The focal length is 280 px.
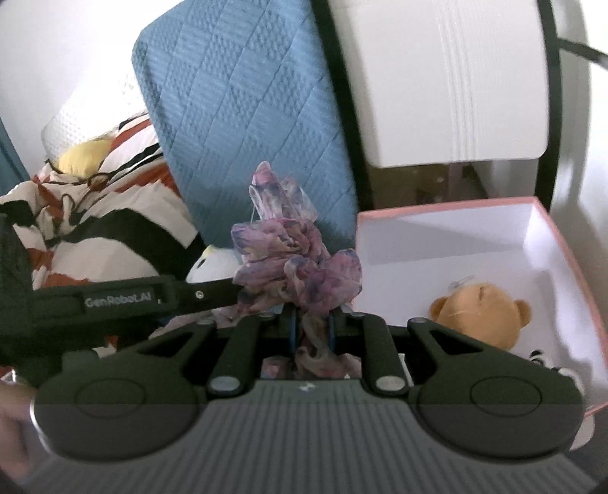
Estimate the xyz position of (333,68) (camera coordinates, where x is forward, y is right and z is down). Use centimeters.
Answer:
(31.1, 3.3, -22.1)

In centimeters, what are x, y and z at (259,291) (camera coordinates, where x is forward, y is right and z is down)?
(13.1, -2.3, 2.5)

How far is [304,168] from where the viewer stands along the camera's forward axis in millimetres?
419

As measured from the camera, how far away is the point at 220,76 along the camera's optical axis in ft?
1.168

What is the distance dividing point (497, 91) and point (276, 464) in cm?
43.1

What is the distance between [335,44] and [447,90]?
0.526 ft

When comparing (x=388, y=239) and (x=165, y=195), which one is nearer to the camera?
(x=388, y=239)

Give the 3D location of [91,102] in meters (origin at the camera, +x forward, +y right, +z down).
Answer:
(1.091, -1.254, -0.788)

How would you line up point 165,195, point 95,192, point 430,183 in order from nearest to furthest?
point 165,195
point 95,192
point 430,183

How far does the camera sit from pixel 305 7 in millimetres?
257

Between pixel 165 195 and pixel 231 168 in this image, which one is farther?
pixel 165 195

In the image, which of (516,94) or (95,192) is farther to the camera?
(95,192)

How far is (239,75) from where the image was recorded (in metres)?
0.349

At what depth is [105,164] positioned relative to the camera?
951 mm

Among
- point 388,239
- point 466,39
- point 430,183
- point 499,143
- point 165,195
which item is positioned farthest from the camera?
point 430,183

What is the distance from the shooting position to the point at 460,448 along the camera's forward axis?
0.109 ft

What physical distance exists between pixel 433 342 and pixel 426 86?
1.145 feet

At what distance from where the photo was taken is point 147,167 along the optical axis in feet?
2.309

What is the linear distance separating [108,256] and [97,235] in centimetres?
13.2

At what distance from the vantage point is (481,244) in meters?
0.417

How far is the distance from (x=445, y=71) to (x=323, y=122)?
187 mm

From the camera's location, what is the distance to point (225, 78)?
356 millimetres

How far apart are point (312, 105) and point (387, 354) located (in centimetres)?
35.2
